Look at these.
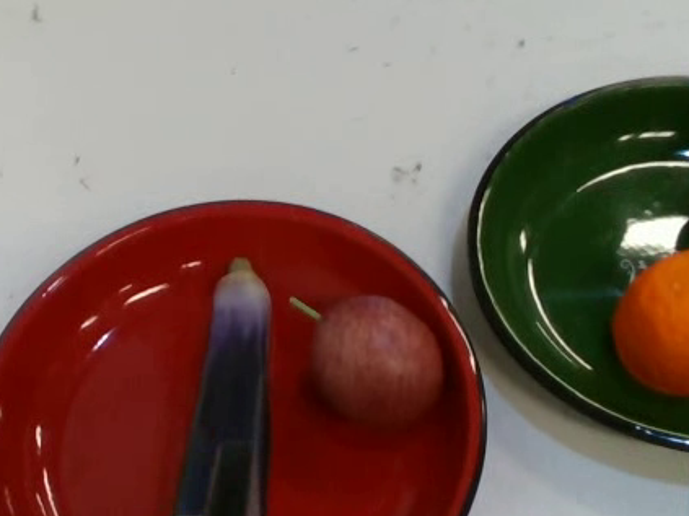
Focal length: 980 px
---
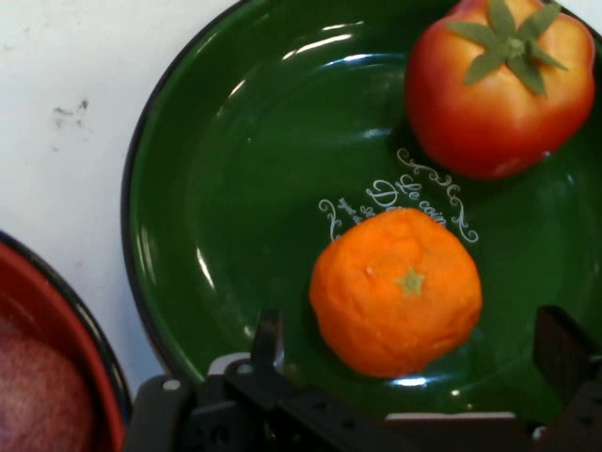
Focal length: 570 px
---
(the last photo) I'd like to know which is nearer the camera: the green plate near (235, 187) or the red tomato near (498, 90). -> the red tomato
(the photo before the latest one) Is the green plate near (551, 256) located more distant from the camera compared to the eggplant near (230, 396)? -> yes
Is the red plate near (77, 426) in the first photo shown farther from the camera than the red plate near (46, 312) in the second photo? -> yes
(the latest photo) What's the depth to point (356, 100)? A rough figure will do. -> about 0.27 meters
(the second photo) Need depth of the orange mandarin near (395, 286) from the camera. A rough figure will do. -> about 0.19 meters
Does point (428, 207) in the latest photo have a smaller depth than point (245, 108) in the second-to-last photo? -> yes
